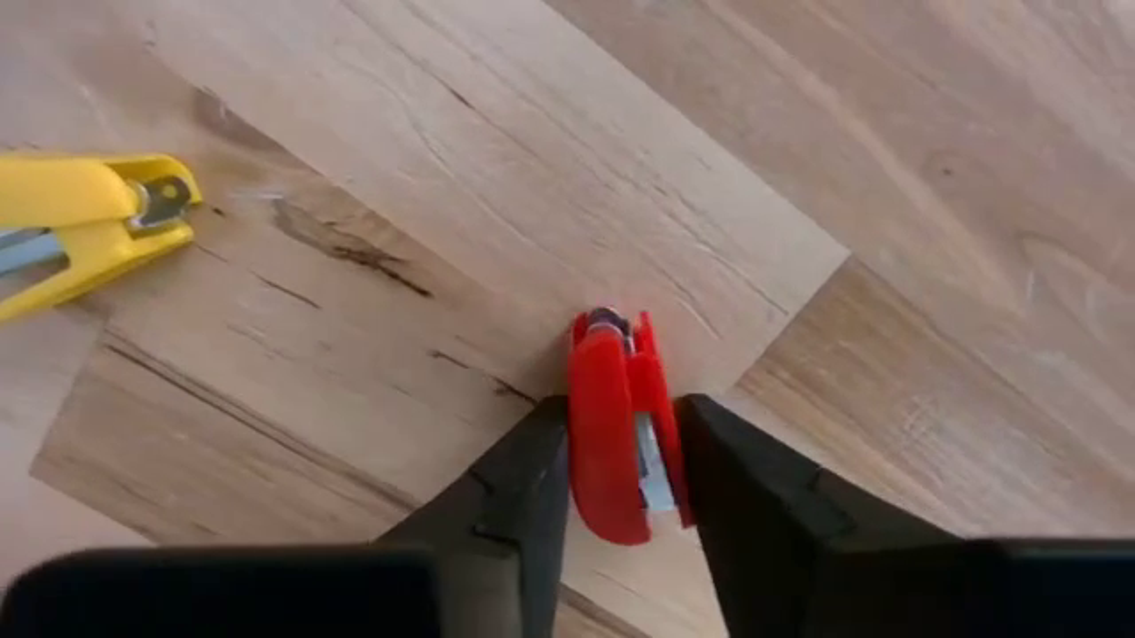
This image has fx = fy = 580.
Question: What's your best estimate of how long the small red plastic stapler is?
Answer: 40 millimeters.

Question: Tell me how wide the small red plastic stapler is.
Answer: 17 millimeters.

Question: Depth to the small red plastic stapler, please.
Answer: 88 millimeters.

